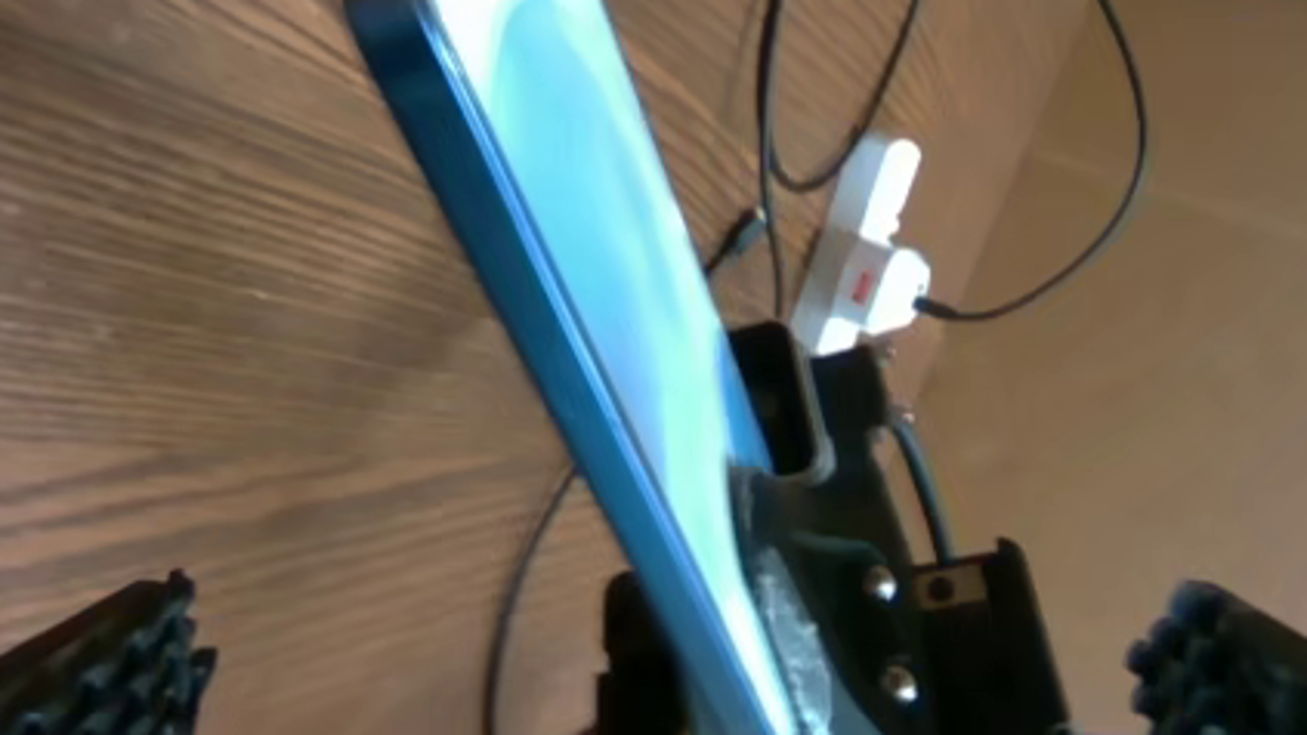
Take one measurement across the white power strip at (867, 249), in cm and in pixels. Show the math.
Real size: about 6.4 cm
Edge pixels: (823, 234), (928, 270)
Apparent size = sqrt((928 - 823)^2 + (270 - 234)^2) = 111 px
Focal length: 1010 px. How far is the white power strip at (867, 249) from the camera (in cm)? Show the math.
Distance = focal length * real size / apparent size = 1010 * 6.4 / 111 = 58.2 cm
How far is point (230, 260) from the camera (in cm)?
25.4
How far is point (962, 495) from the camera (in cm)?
92.6
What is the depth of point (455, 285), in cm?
33.0
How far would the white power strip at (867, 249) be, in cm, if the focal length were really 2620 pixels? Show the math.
Distance = focal length * real size / apparent size = 2620 * 6.4 / 111 = 151.1 cm
